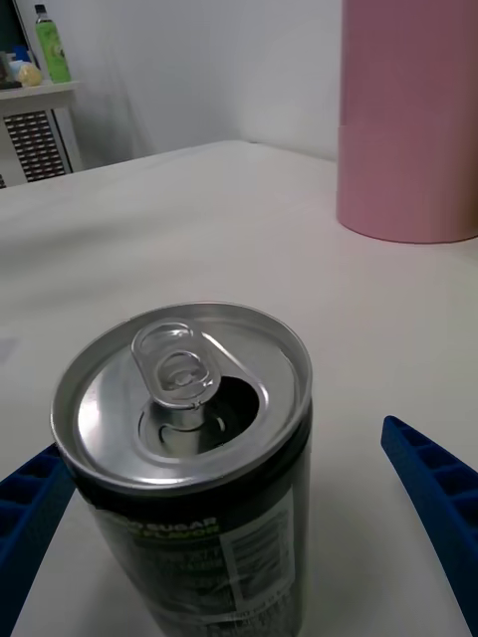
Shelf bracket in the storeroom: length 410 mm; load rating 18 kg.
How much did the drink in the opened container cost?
The photo doesn't show what the drink cost, so I can't tell.
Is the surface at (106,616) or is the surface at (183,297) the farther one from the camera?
The surface at (183,297).
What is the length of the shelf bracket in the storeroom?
The shelf bracket is 410 mm long.
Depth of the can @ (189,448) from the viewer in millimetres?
69 mm.
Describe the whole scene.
An opened drink can with a dark band and a pull tab stands on a white surface, between two blue gripper fingers. A pink cylindrical object stands behind it on the right. In the far left background, a bottle of green liquid and some other items sit on a white ledge near a pale wall.
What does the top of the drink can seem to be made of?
Shiny metal, probably aluminium
